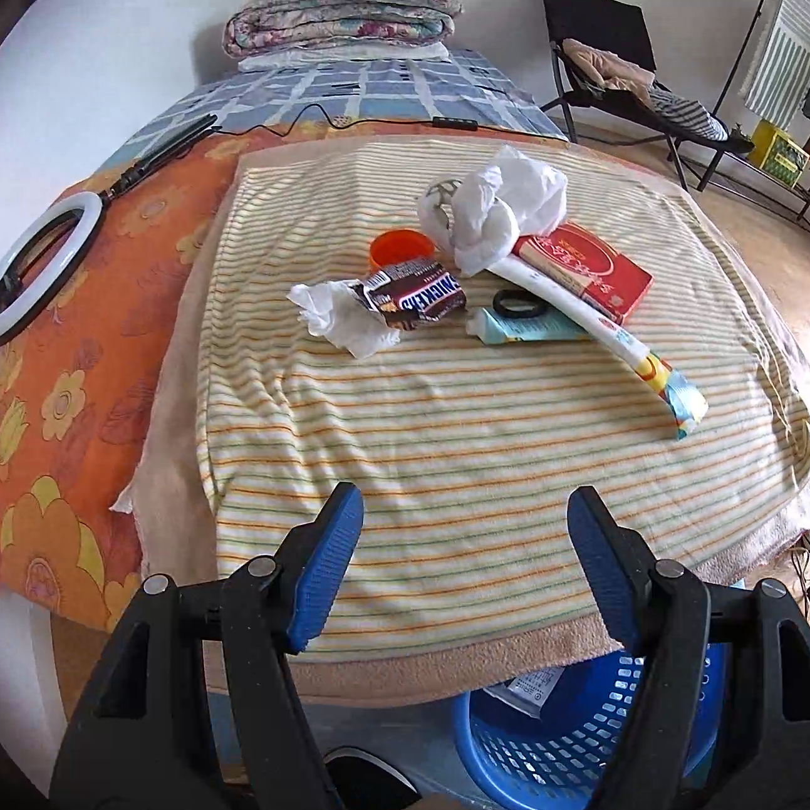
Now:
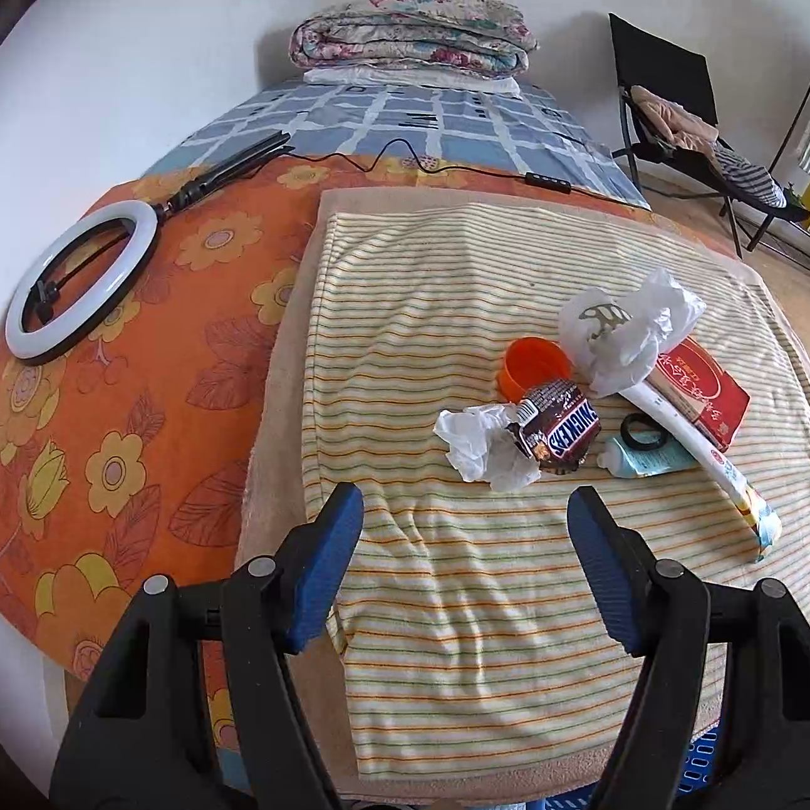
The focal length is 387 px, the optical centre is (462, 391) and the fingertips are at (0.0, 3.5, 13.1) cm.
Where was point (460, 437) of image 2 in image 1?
[309, 299]
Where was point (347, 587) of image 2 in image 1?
[218, 445]
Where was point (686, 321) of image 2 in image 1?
[543, 191]
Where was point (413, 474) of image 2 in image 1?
[285, 350]
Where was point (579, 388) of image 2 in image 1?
[441, 265]
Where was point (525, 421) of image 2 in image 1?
[374, 286]
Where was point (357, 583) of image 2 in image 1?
[227, 441]
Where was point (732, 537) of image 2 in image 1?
[639, 409]
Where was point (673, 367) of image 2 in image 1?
[554, 248]
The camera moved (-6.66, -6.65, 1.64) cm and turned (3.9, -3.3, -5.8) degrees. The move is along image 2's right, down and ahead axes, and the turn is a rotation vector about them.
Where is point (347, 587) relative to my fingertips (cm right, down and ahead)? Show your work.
In image 1: (218, 445)
Lens distortion: too large to triangulate
Depth ≈ 16.5 cm
Right of the camera ≈ -5.6 cm
Down from the camera ≈ 9.5 cm
From the fingertips = (right, down, depth) - fingertips = (-5.6, 9.5, 16.5) - (0.0, 3.5, 13.1) = (-5.6, 6.0, 3.4) cm
Would the fingertips close on that exact spot? no
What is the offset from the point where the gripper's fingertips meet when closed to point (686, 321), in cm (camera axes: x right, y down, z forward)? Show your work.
In image 1: (543, 191)
Lens distortion: too large to triangulate
Depth ≈ 22.1 cm
Right of the camera ≈ 14.7 cm
Down from the camera ≈ -4.6 cm
From the fingertips = (right, down, depth) - fingertips = (14.7, -4.6, 22.1) - (0.0, 3.5, 13.1) = (14.7, -8.1, 9.0) cm
Would the fingertips close on that exact spot? no
